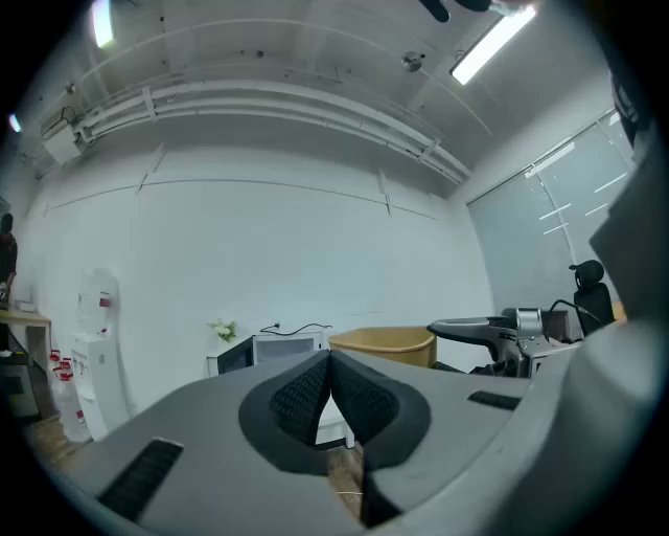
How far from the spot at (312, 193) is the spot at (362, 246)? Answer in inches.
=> 28.3
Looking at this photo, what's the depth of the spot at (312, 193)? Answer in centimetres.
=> 145.6
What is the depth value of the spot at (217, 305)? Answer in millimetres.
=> 958
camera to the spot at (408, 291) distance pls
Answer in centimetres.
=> 149.5
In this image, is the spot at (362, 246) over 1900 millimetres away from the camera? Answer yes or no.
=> No.
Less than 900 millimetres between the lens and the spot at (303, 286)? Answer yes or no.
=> No.
